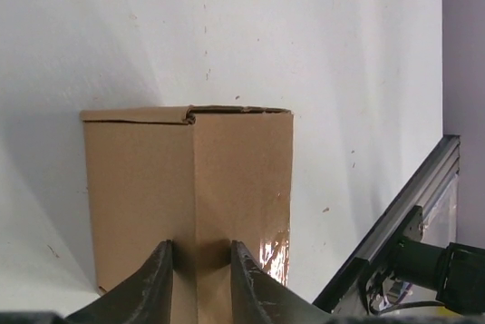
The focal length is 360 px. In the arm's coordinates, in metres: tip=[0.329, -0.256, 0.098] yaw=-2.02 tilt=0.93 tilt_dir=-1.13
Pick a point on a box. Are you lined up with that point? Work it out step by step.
Box: at (197, 177)
Going straight down, the gripper lands at: (200, 241)
Gap right in the image ≈ -0.009 m
Gap up in the image ≈ 0.028 m
Image right, in the arm's axes = (cos(yaw), sin(yaw)) = (cos(-2.02), sin(-2.02)) = (-0.434, -0.901)
Image up, in the arm's axes = (-sin(yaw), cos(yaw)) = (0.901, -0.434)
Move = gap right * image right + gap up * image up = -0.009 * (-0.434, -0.901) + 0.028 * (0.901, -0.434) = (0.029, -0.004) m
Target = tip + move = (0.329, -0.256) + (0.029, -0.004) = (0.358, -0.260) m
Distance to move = sqrt(0.029^2 + (-0.004)^2) = 0.029 m
Lined up (within 0.02 m)? 0.029 >= 0.02, so no
